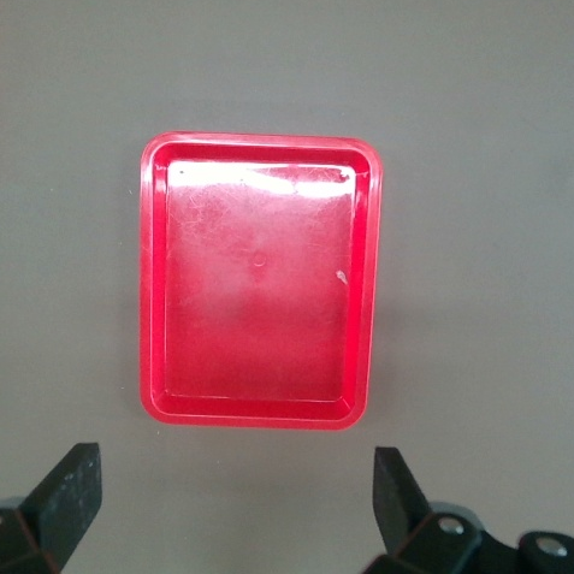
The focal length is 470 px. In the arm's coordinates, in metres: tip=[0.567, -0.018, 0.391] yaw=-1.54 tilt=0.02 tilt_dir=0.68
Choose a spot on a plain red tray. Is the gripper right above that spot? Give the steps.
Plain red tray: at (256, 299)
Where the gripper would land: (264, 304)
Error right in the image ≈ -0.010 m
Error up in the image ≈ 0.007 m
Image right, in the arm's axes = (cos(yaw), sin(yaw)) = (cos(-1.54), sin(-1.54)) = (0.031, -1.000)
Image up, in the arm's axes = (-sin(yaw), cos(yaw)) = (1.000, 0.031)
Move = error right * image right + error up * image up = -0.010 * (0.031, -1.000) + 0.007 * (1.000, 0.031) = (0.007, 0.010) m
Goal = tip + move = (0.567, -0.018) + (0.007, 0.010) = (0.574, -0.008) m
Distance to move = sqrt(0.007^2 + 0.010^2) = 0.012 m
Lined up (within 0.02 m)? 0.012 < 0.02, so yes
